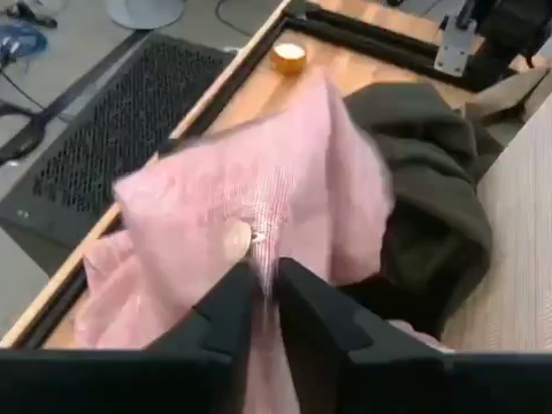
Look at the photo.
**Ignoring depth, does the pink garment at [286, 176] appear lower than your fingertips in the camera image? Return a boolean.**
False.

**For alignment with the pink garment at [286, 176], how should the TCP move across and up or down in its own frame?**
The in-plane displacement from the gripper axis to the pink garment at [286, 176] amounts to 0.3 inches to the right and 0.8 inches up.

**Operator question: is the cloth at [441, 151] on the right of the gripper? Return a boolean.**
true

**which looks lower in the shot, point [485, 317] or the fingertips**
Point [485, 317] is lower in the shot.

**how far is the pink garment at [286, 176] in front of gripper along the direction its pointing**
The remaining forward travel before the fingers are even with the pink garment is 1.3 inches.

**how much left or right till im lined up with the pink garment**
Laterally, the pink garment lies away from the gripper tips by 0.3 inches to the right.

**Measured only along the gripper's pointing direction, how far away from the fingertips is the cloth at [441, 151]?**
In the pointing direction, the distance still to close between the jaws and the cloth at [441, 151] is 13.5 inches.

